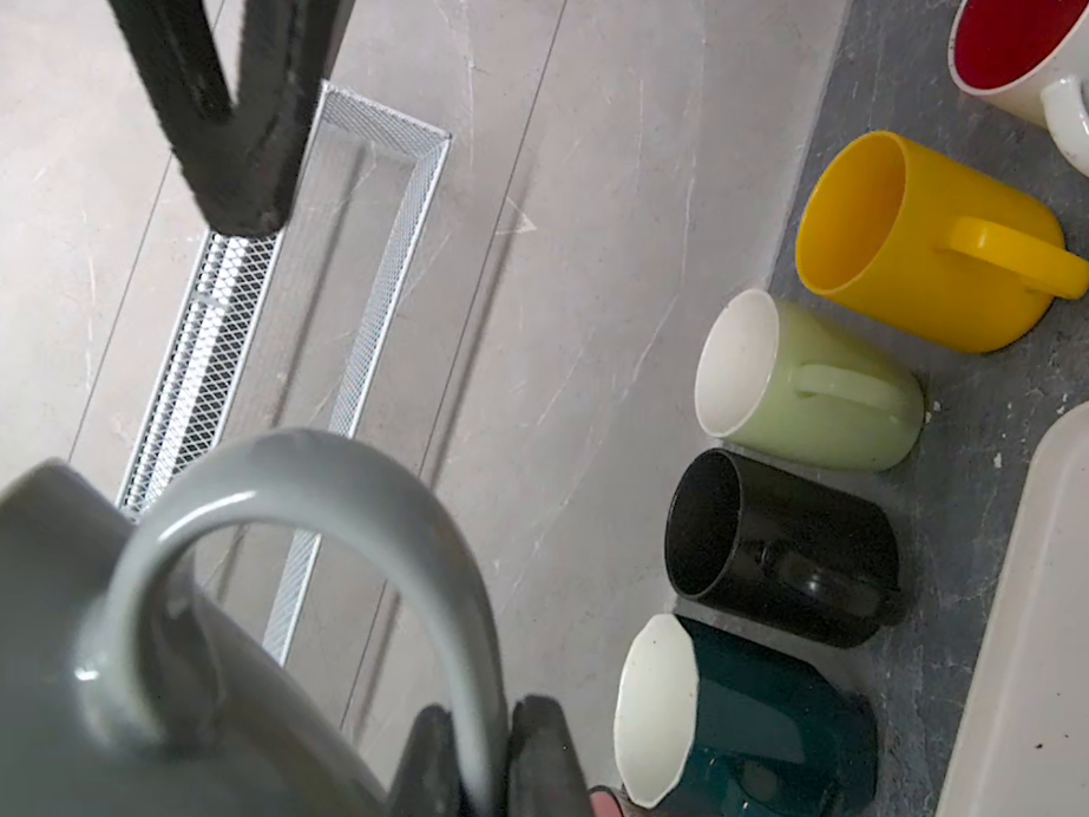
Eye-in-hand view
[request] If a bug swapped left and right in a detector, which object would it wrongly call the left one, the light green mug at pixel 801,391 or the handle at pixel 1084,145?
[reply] The handle.
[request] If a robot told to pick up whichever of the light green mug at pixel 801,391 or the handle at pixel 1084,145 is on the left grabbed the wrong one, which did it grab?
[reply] The handle.
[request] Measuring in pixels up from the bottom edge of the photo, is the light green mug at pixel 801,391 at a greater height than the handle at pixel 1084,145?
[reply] No.
